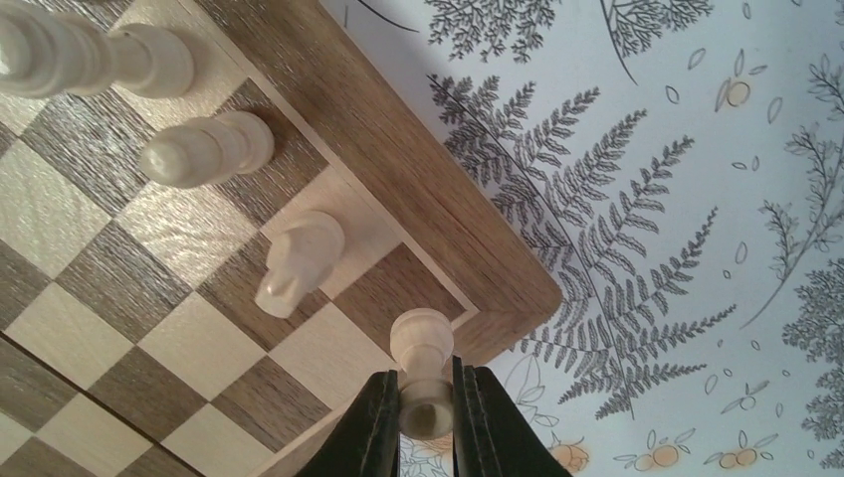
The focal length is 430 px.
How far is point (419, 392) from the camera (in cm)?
8.5
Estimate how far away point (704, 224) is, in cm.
15.3
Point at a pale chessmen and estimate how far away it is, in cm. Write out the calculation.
Location: (215, 148)
Edge pixels: (200, 118), (212, 183)
Size in pixels = √((212 − 200)² + (183 − 118)²) = 66 px
Real size ≈ 1.4 cm
Distance from the camera = focal length × real size ÷ size in pixels = 430 × 1.4 ÷ 66 = 9.1 cm
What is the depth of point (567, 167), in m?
0.146
